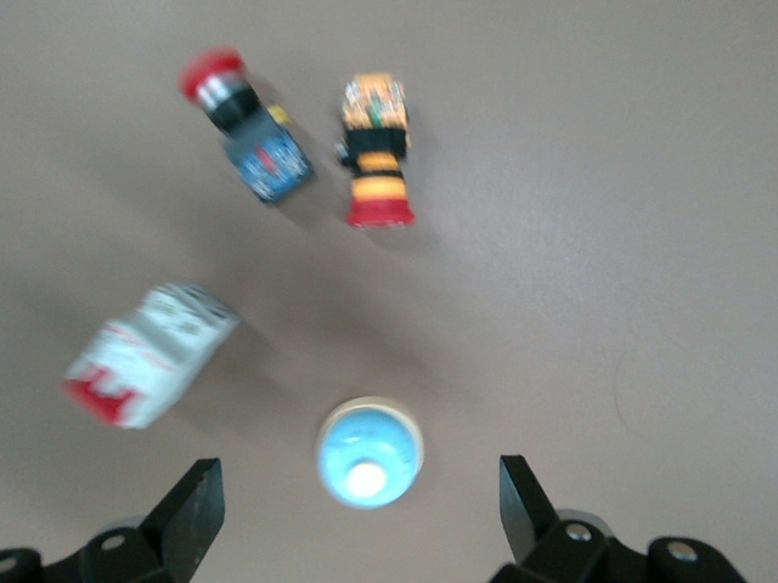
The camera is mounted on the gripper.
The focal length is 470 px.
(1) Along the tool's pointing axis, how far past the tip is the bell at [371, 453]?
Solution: about 10 centimetres
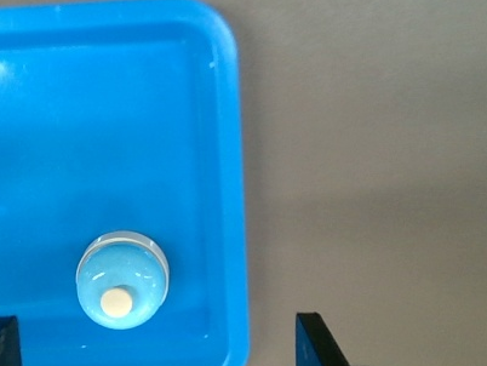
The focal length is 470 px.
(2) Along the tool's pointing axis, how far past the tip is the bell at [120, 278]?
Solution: about 13 centimetres
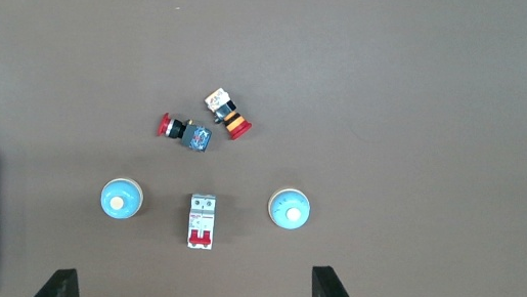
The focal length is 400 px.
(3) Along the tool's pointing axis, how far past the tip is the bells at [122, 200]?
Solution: about 42 centimetres
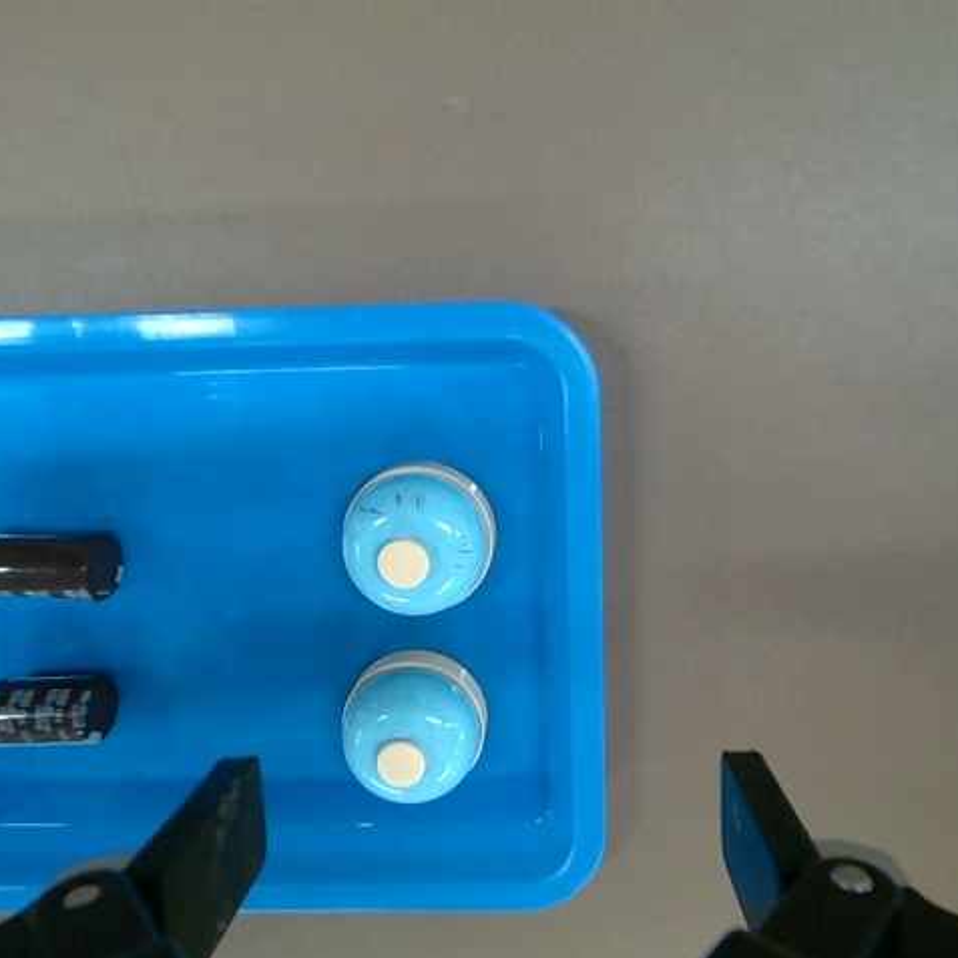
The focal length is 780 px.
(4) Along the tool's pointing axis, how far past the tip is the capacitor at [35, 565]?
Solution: about 16 centimetres
